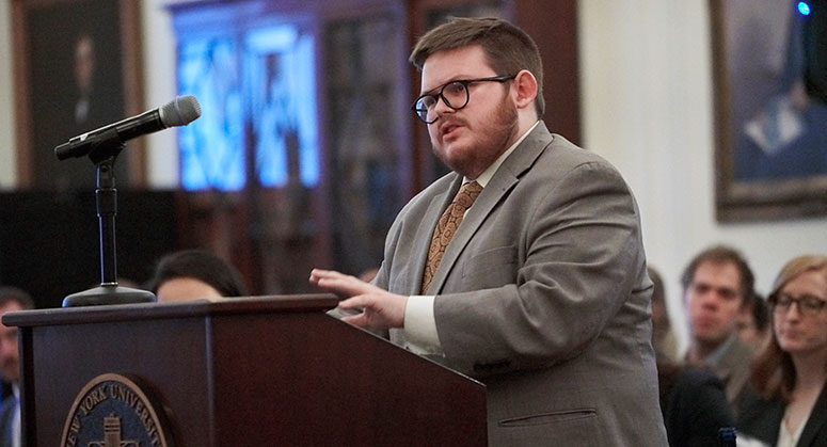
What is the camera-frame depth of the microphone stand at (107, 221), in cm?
552.3
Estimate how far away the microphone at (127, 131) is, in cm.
550.8
